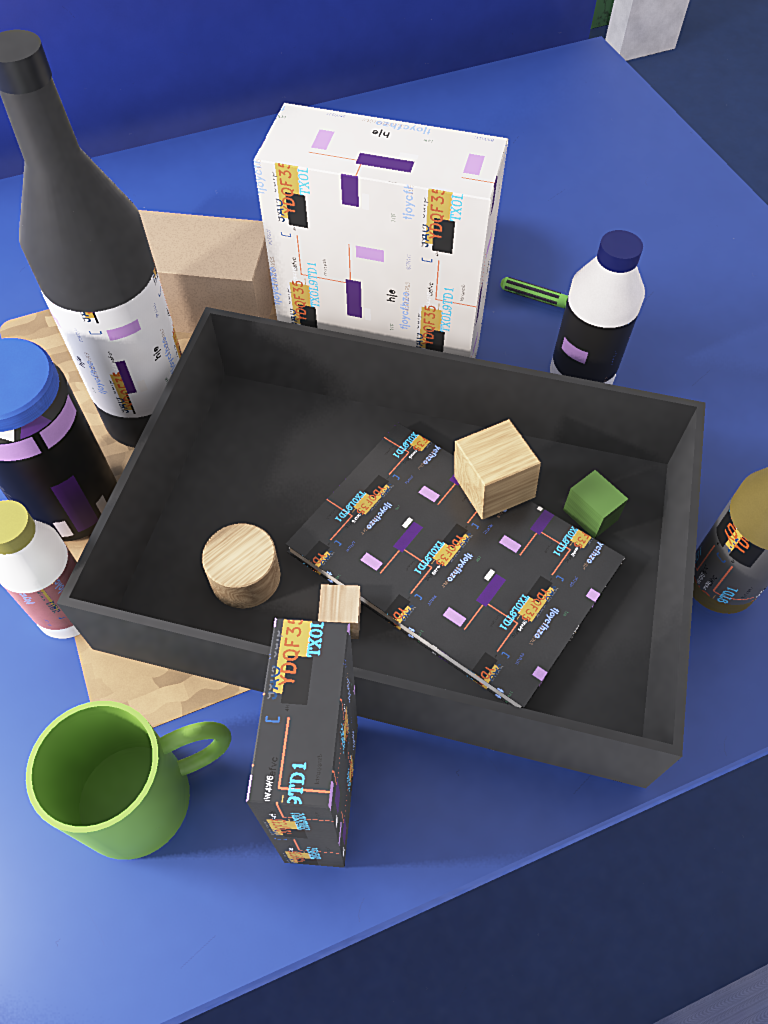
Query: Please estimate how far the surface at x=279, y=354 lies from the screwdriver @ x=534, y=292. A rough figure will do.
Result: about 10 in
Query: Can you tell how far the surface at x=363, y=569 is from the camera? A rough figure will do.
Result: about 23 in
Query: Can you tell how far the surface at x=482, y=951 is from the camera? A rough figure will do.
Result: about 51 in
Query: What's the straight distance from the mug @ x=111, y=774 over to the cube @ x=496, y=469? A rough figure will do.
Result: about 13 in
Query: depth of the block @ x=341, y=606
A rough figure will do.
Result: about 22 in
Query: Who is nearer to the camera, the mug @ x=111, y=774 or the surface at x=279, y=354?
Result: the mug @ x=111, y=774
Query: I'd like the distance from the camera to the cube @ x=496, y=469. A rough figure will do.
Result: about 23 in
